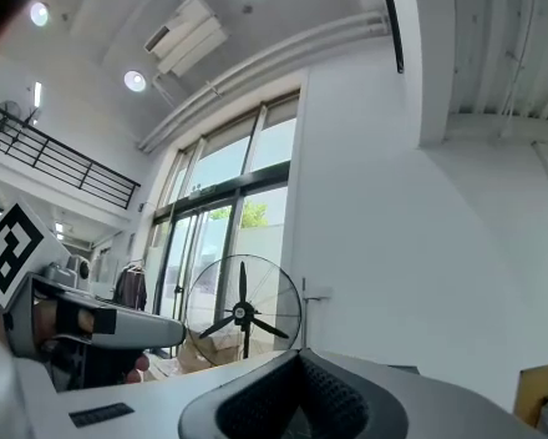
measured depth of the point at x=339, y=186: 144.8 centimeters
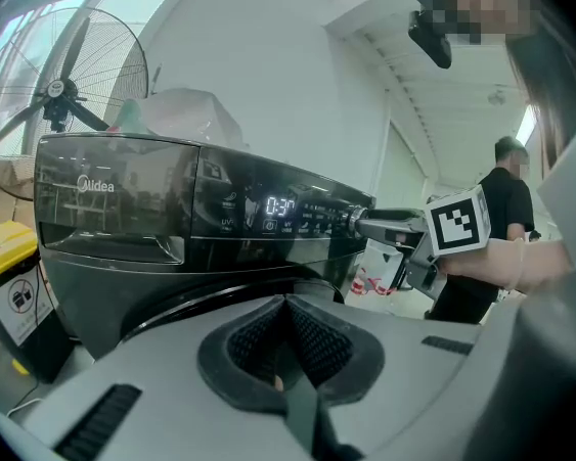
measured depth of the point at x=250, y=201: 16.2 centimeters
